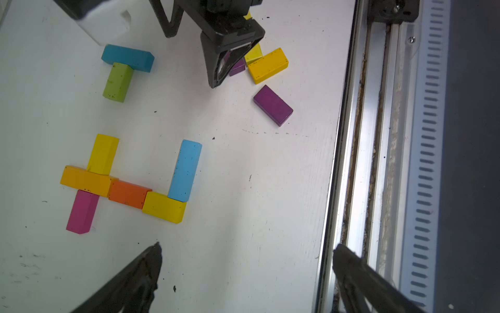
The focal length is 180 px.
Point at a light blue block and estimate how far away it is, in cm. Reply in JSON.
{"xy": [185, 171], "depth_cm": 26.9}
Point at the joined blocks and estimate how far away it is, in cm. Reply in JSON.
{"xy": [129, 193], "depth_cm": 27.4}
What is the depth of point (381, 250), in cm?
23.8
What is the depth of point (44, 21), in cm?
36.1
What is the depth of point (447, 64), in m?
0.26
